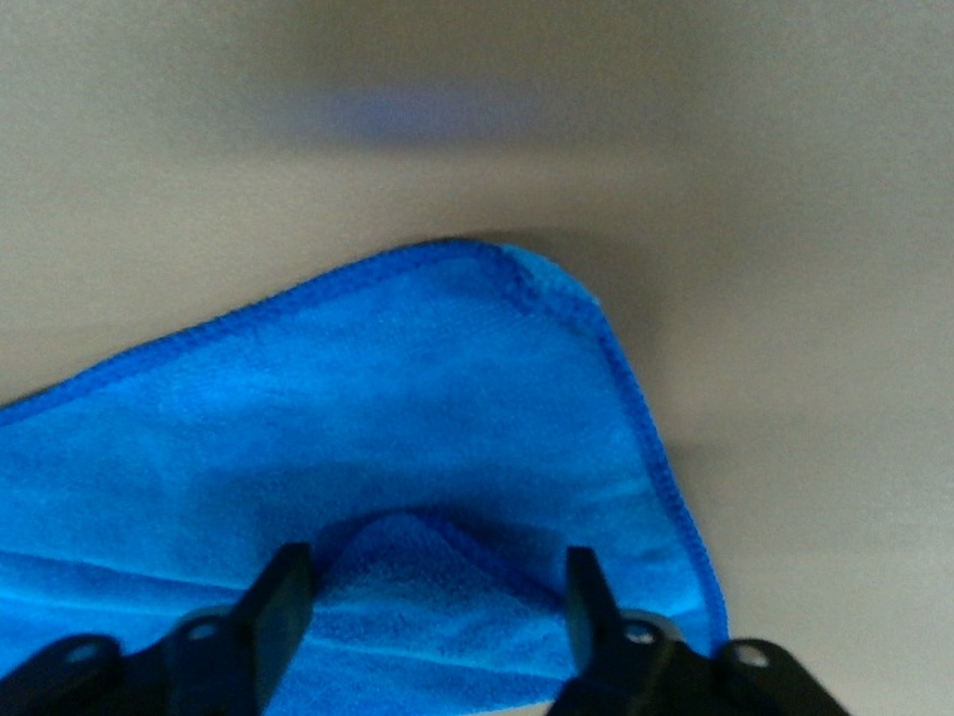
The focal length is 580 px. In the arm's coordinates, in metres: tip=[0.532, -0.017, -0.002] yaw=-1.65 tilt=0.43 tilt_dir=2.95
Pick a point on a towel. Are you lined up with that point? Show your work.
Towel: at (373, 403)
Spot straight below the gripper: (442, 570)
Gap right in the image ≈ -0.014 m
Gap up in the image ≈ 0.058 m
Image right, in the arm's axes = (cos(yaw), sin(yaw)) = (cos(-1.65), sin(-1.65)) = (-0.079, -0.997)
Image up, in the arm's axes = (-sin(yaw), cos(yaw)) = (0.997, -0.079)
Move = gap right × image right + gap up × image up = -0.014 × (-0.079, -0.997) + 0.058 × (0.997, -0.079) = (0.059, 0.009) m
Target = tip + move = (0.532, -0.017) + (0.059, 0.009) = (0.591, -0.008) m
Length of the move = √(0.059² + 0.009²) = 0.060 m
Lined up (within 0.02 m)? 0.060 ≥ 0.02, so no
